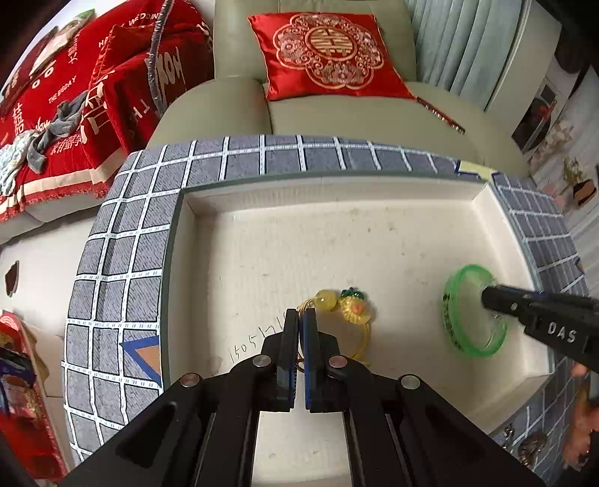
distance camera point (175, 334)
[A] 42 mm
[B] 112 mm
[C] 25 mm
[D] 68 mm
B
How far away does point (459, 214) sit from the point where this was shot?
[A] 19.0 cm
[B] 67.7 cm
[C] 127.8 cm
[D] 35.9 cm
A
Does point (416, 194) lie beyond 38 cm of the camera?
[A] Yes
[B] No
B
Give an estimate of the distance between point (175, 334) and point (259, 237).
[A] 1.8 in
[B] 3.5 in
B
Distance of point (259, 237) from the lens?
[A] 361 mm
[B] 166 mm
B
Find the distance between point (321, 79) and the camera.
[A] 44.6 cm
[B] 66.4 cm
A
